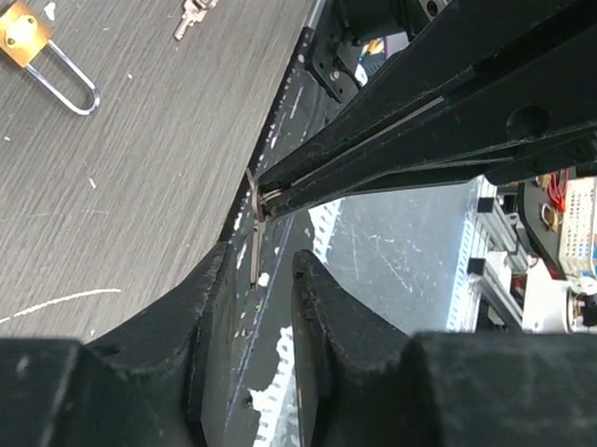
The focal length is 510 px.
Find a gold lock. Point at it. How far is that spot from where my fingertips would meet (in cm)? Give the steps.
Where the fingertips would meet: at (259, 257), depth ≈ 14.9 cm
Gold lock: at (20, 34), depth ≈ 27.8 cm
Forward = object depth − fingertip depth = 27.8 − 14.9 = 12.9 cm
Right of the fingertips ≈ -13.4 cm
Down from the fingertips ≈ -10.7 cm
Total distance = √(forward² + right² + down²) = √(12.9² + (-13.4)² + (-10.7)²) = 21.5 cm
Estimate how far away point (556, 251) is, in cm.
140.1
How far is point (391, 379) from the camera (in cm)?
4.2
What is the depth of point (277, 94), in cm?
47.2
